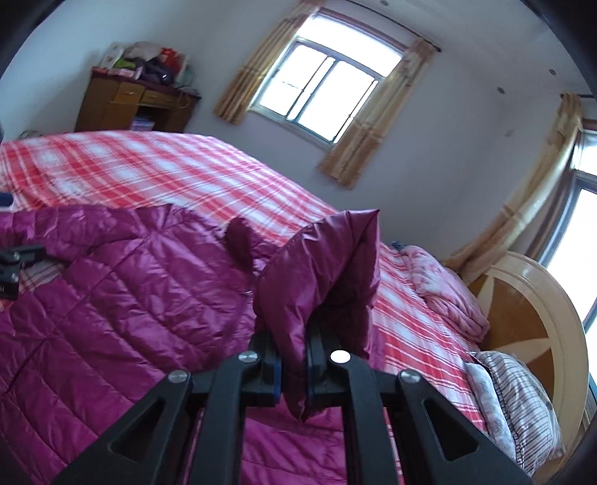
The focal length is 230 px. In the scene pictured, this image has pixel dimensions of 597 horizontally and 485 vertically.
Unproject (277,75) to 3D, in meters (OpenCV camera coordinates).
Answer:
(-0.143, -1.821, 1.777)

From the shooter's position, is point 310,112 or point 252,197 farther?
point 310,112

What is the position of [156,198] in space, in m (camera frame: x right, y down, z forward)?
(-0.280, -0.119, 0.407)

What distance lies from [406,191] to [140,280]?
7.152 feet

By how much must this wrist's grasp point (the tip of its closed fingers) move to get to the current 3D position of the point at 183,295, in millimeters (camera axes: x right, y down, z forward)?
(-125, 9, 111)

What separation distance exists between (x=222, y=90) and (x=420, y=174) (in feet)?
6.959

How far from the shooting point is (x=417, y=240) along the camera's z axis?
201.6 centimetres

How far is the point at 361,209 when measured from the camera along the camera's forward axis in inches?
80.06

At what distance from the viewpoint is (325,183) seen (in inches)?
79.71

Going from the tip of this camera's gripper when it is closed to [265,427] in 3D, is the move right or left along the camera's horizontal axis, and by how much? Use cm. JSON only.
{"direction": "left", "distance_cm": 2.6}

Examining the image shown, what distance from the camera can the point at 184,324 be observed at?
0.699 feet

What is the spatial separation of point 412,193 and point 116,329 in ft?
7.411

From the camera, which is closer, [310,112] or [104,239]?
[104,239]

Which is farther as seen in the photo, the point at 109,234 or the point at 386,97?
the point at 386,97

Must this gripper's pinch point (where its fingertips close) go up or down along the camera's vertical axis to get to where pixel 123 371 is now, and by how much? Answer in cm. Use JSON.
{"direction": "down", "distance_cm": 5.9}

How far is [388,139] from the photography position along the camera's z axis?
5.758 feet

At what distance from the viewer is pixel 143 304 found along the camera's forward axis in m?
0.192

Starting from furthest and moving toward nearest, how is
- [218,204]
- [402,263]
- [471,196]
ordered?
[471,196]
[402,263]
[218,204]

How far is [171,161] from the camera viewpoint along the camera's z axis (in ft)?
1.943

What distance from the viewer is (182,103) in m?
1.674

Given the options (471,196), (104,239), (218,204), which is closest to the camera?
(104,239)

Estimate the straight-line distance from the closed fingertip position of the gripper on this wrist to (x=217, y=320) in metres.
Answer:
0.146

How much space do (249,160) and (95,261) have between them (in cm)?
113.1

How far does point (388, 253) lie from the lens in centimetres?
114.2

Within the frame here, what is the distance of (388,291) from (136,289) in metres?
0.685

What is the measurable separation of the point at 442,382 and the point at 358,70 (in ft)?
8.092

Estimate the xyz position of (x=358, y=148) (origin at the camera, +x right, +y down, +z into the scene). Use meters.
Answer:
(0.573, -0.927, 1.762)
